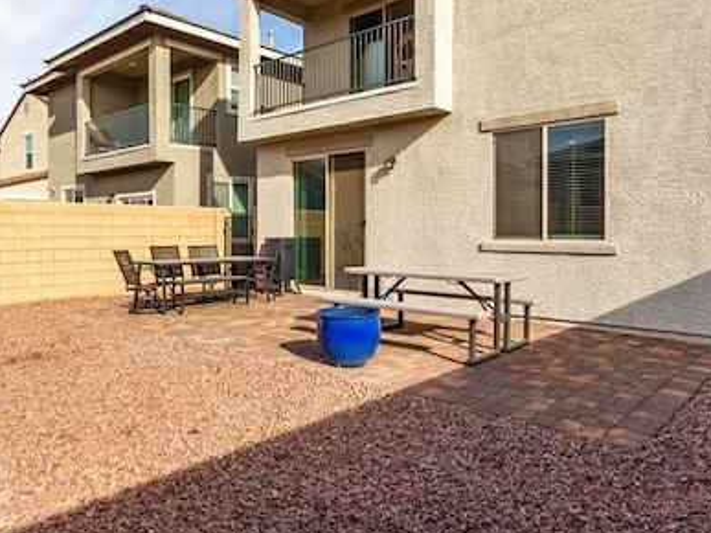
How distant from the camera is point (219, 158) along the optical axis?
51.9 ft

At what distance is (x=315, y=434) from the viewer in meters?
3.88

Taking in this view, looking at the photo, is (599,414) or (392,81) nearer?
(599,414)

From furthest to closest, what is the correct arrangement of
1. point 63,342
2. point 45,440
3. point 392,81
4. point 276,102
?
point 276,102, point 392,81, point 63,342, point 45,440

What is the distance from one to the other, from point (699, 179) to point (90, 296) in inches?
429

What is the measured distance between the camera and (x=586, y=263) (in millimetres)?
7670

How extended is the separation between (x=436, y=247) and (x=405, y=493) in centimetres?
641

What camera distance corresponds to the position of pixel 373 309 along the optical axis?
5917 mm

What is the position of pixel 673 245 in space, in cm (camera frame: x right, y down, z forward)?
(399, -29, 699)

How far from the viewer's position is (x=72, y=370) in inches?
218

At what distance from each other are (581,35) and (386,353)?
5.16 meters

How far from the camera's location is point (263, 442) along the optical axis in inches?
148

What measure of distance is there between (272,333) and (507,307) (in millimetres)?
3136

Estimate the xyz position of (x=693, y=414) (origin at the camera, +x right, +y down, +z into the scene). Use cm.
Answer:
(262, 113, 441)

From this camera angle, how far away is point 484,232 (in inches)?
338

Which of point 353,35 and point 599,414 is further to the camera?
point 353,35

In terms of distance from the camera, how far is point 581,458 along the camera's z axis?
3548mm

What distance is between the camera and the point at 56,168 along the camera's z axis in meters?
19.8

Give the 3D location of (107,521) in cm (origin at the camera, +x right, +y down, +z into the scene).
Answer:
(-123, 125, 272)

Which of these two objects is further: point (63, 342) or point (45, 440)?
point (63, 342)

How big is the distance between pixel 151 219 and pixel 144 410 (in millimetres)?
8670

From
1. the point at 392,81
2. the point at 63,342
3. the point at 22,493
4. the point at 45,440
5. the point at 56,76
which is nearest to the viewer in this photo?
the point at 22,493

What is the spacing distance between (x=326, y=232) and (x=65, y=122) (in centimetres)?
1374
